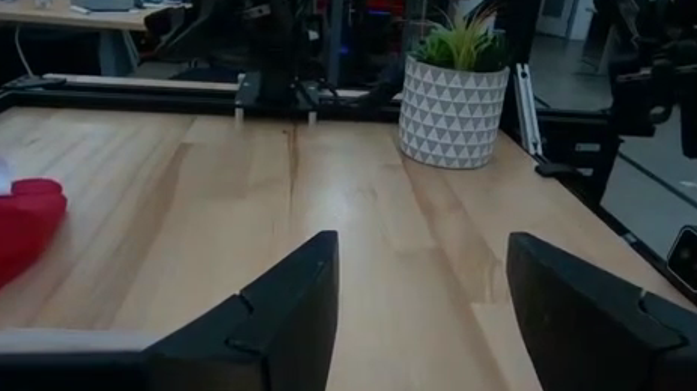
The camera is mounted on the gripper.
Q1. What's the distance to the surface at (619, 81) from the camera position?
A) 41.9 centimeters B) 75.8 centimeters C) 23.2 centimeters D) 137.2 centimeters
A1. B

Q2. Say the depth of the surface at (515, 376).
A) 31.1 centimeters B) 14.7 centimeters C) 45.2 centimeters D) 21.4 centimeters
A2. A

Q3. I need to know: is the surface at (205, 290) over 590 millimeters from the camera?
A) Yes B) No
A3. B

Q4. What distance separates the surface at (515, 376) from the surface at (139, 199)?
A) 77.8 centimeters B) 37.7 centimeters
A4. B

